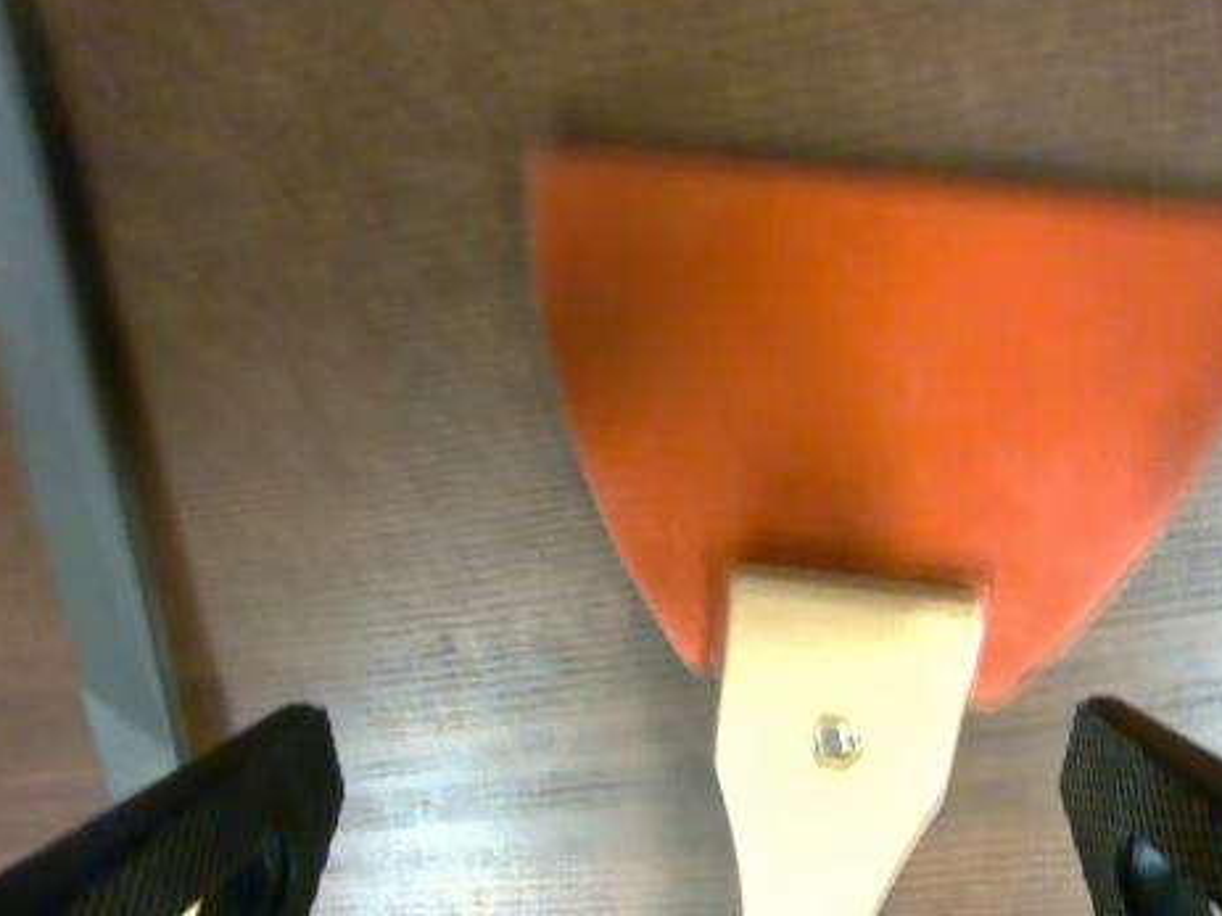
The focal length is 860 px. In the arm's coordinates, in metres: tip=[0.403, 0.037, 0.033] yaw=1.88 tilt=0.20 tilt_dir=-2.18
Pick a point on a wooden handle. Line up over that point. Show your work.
Wooden handle: at (853, 650)
Going straight down, the gripper lands at: (726, 625)
Gap right in the picture ≈ 0.018 m
Gap up in the picture ≈ -0.003 m
Picture right, in the arm's axes = (cos(yaw), sin(yaw)) = (cos(1.88), sin(1.88)) = (-0.304, 0.953)
Picture up, in the arm's axes = (-sin(yaw), cos(yaw)) = (-0.953, -0.304)
Move = gap right · picture right + gap up · picture up = 0.018 · (-0.304, 0.953) + (-0.003) · (-0.953, -0.304) = (-0.003, 0.018) m
New position = tip + move = (0.403, 0.037) + (-0.003, 0.018) = (0.400, 0.055) m
Distance to move = √((-0.003)² + 0.018²) = 0.018 m
Lined up before moving (within 0.02 m)? 0.018 < 0.02, so yes
